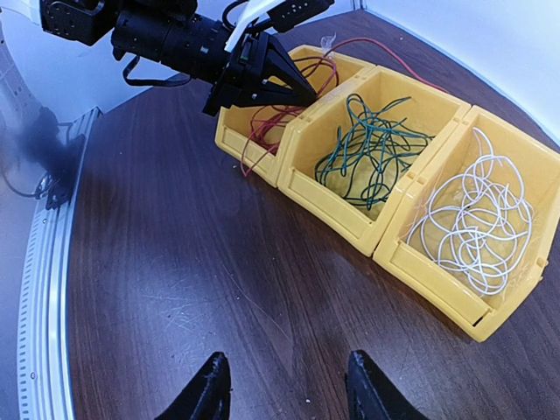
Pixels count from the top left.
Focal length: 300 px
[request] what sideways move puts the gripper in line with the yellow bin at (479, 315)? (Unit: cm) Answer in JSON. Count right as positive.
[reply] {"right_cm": 14.5}
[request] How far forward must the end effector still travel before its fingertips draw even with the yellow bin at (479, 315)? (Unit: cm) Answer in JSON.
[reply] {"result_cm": 7.1}
